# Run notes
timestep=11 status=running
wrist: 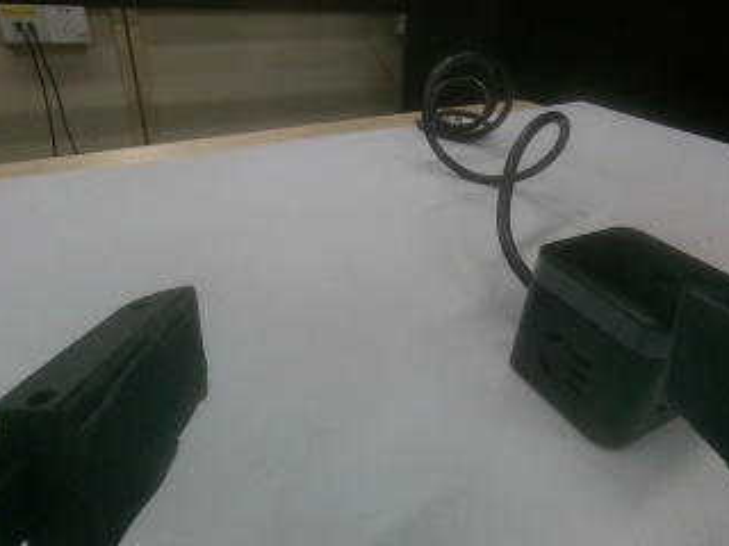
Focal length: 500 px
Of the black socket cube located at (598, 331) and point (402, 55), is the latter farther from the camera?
yes
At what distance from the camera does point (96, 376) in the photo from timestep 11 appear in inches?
Point (96, 376) in the photo from timestep 11 sits about 2.4 in away.
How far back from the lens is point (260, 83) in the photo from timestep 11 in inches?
Maybe 59.0 in.
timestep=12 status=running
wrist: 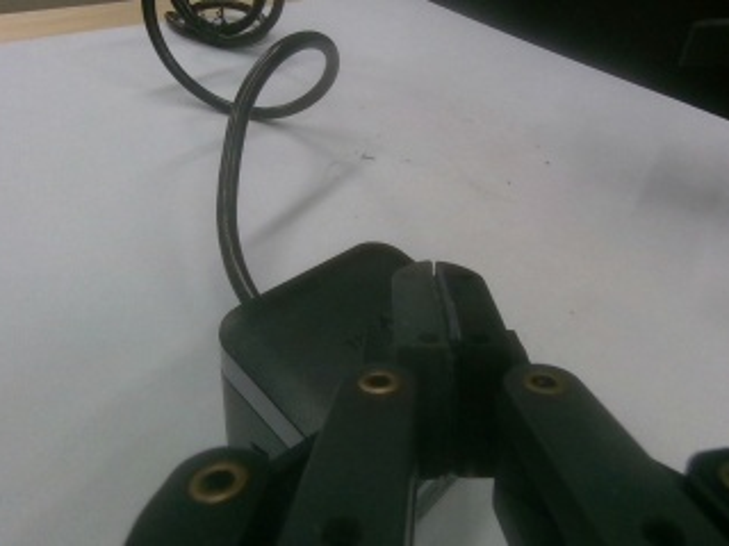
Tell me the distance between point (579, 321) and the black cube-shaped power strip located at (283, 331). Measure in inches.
Just about 6.2 in.
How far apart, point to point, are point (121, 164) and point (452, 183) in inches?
6.9 in
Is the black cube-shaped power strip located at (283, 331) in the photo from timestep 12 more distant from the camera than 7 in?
no
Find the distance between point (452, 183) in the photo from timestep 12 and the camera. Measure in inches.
I'd say 11.3 in.
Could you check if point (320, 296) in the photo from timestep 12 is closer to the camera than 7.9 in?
yes
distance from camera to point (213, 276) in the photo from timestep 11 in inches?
Maybe 10.2 in.
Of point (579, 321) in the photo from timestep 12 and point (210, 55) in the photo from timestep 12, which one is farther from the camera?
It's point (210, 55) in the photo from timestep 12.
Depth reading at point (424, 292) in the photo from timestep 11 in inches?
About 10.2 in from the camera.
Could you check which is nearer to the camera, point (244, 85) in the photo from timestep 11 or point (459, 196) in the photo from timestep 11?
Point (459, 196) in the photo from timestep 11 is nearer.
